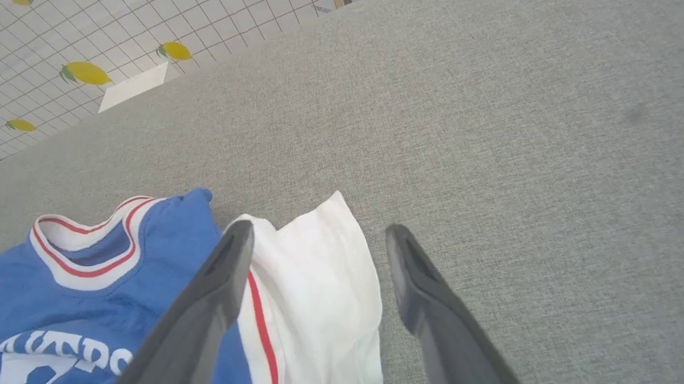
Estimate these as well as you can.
Question: I'm trying to figure out if point [58, 300] or point [51, 89] is closer to the camera. Which?
Answer: point [58, 300]

Question: Tell me the distance between the camera and point [539, 359]. [metres]
Answer: 0.154 m

Question: Pick the nearer of point [346, 133] and point [511, 286].
Answer: point [511, 286]

